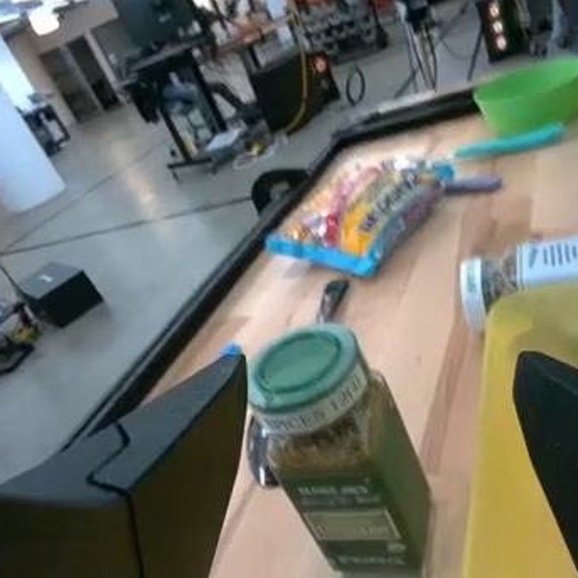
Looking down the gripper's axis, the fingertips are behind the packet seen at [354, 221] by 34.8 centimetres.
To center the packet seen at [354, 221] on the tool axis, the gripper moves 0.8 centimetres to the right and 5.4 centimetres down.
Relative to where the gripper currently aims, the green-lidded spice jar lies 0.6 centimetres to the left and 7.2 centimetres down.
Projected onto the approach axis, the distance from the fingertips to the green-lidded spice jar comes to 6.5 centimetres.
